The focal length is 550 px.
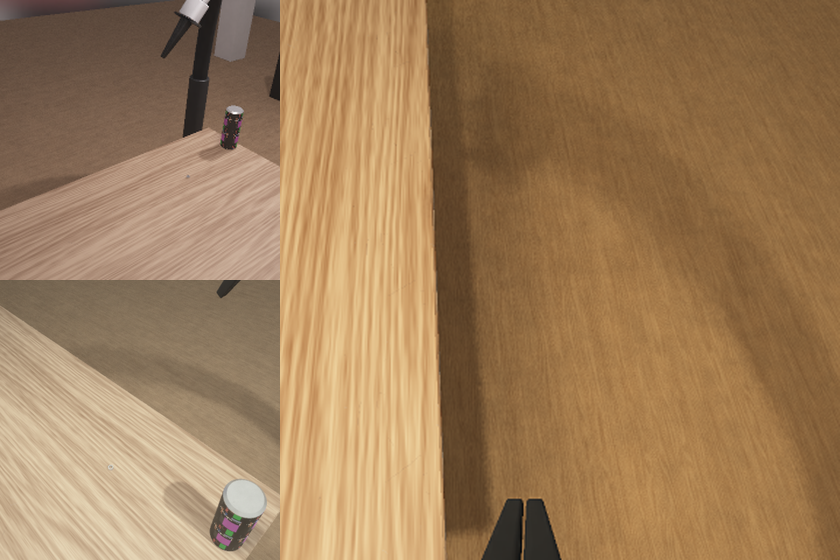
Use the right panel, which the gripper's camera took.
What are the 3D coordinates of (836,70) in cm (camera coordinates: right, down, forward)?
(97.9, -74.1, 197.1)

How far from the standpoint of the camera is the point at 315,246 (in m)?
0.535

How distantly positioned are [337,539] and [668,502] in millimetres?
797

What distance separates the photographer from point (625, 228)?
4.699 ft

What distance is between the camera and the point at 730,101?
1.790m

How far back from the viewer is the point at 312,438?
1.432ft

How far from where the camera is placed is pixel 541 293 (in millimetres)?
1287

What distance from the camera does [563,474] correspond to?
41.97 inches

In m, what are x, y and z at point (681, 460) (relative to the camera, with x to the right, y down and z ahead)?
(0.244, 0.361, 1.114)

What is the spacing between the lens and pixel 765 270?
1418mm

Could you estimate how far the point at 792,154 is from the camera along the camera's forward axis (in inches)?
66.26

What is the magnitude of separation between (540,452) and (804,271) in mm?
835

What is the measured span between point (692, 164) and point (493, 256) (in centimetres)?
66.6

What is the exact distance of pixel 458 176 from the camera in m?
1.455

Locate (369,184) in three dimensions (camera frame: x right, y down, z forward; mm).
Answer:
(-203, -102, 587)
